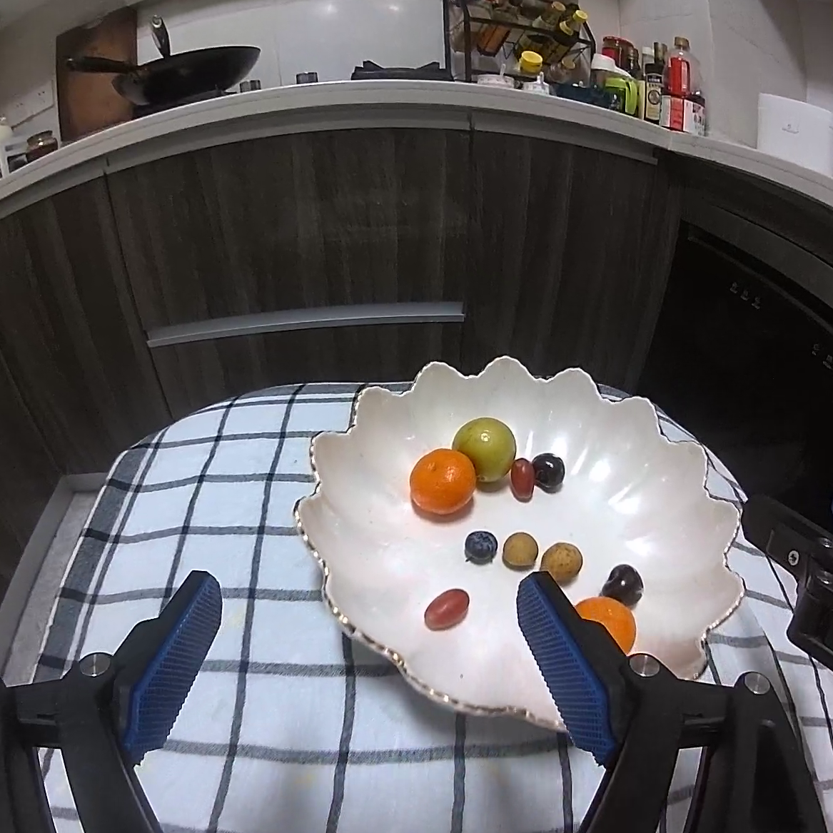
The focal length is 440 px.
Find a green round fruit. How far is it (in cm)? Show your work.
Location: (487, 442)
Edges: (468, 422), (508, 472)
Size in the image = √((508 − 468)² + (472 − 422)²) = 64 px
Real size ≈ 4.6 cm
Depth = focal length × real size ÷ size in the image = 440 × 4.6 ÷ 64 = 31.6 cm
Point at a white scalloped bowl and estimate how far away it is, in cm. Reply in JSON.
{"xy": [633, 500], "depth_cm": 28.6}
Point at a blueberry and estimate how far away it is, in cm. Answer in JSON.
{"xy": [479, 542], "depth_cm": 26.9}
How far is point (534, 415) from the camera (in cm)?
34.0
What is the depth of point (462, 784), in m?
0.176
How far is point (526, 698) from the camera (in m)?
0.192
